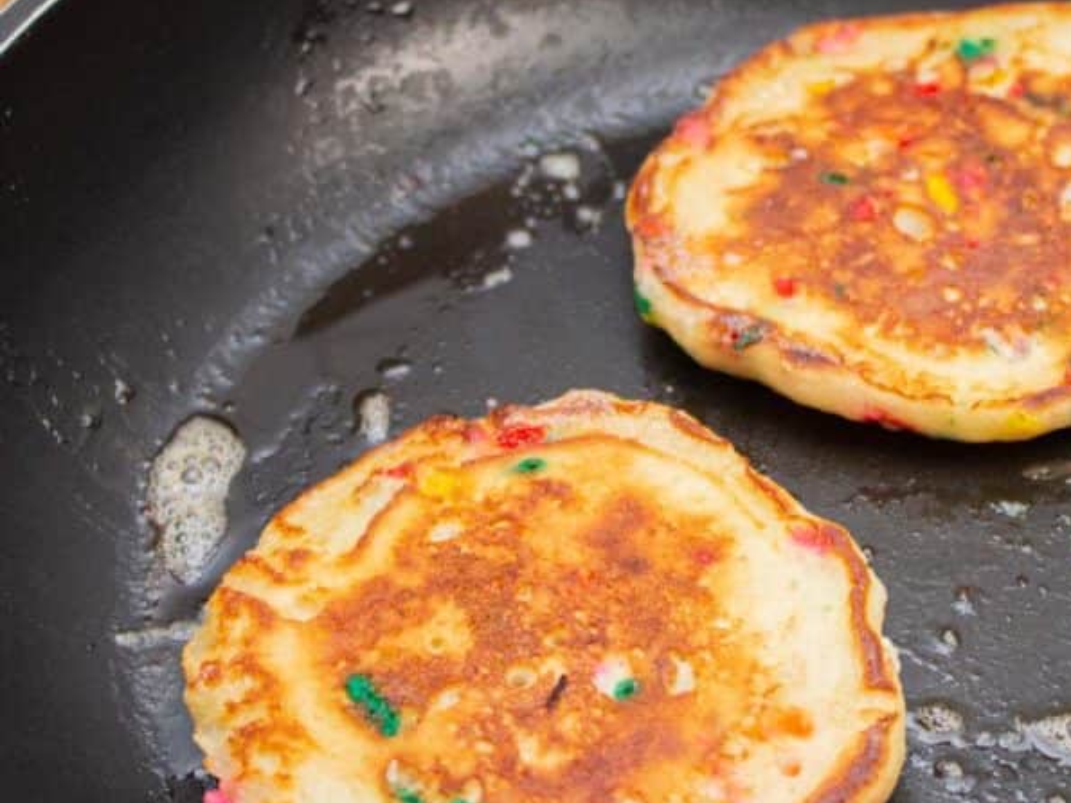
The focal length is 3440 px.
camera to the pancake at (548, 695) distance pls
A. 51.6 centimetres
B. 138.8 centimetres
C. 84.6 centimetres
A. 51.6 centimetres
